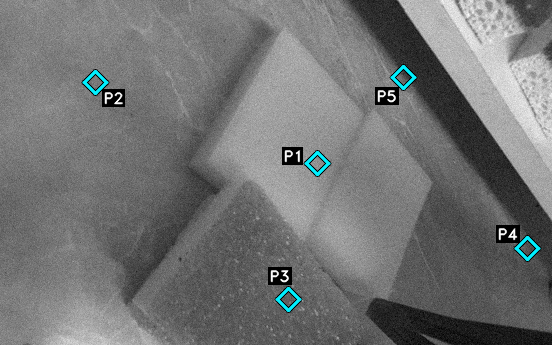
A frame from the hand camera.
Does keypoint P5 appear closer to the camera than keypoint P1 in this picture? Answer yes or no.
No.
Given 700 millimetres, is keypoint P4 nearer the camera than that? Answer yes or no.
Yes.
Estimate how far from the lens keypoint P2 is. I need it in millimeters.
140
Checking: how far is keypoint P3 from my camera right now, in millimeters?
153
